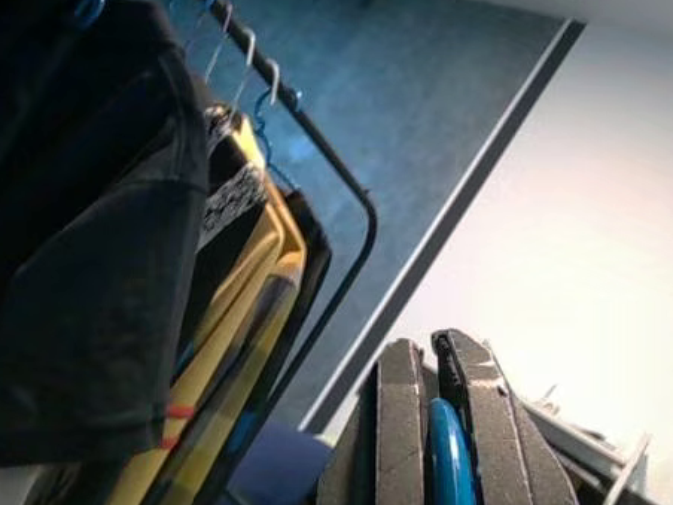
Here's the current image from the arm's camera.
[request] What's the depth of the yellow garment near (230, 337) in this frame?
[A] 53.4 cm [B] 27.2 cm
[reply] [A]
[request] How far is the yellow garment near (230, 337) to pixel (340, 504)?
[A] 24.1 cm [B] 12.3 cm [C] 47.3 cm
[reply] [C]
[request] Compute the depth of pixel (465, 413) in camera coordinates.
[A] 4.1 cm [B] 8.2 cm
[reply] [B]
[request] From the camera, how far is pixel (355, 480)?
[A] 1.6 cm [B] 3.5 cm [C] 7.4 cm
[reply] [C]
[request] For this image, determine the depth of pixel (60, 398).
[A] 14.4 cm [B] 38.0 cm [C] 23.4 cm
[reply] [B]
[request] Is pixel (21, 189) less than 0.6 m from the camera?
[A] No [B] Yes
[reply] [B]
